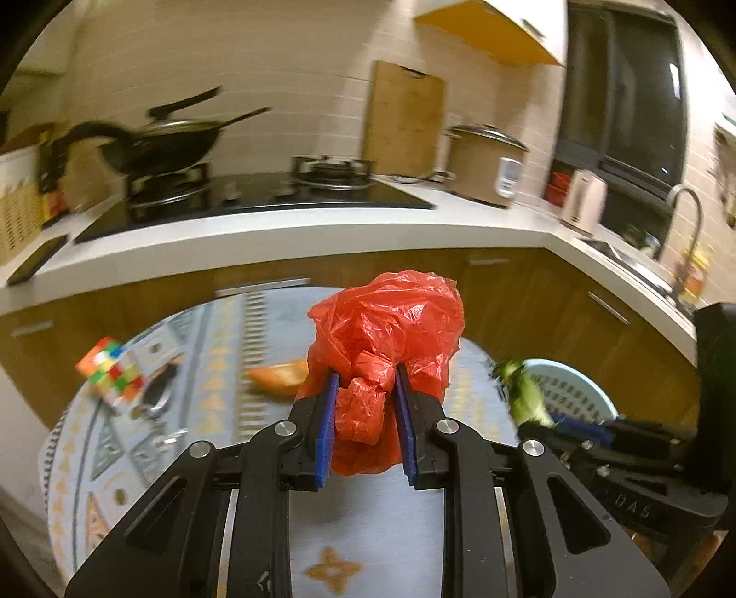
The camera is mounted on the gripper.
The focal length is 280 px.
Seen from the camera, the round table at (x=368, y=520) lies at a depth of 18.0 centimetres.
From the lens, the spot at pixel (x=336, y=290) is about 44.8 centimetres away.
Going straight from the orange peel at (x=280, y=375) to the spot at pixel (x=464, y=379) covers 20.9 centimetres.
Between the white counter at (x=321, y=229) and the rice cooker at (x=483, y=161), the one more in the foreground is the white counter.
The segment joining the round table at (x=368, y=520) and the wok at (x=161, y=142) has a length of 62.3 centimetres.
Seen from the camera, the crumpled red plastic bag at (x=391, y=335) lies at a depth of 12.2 centimetres.
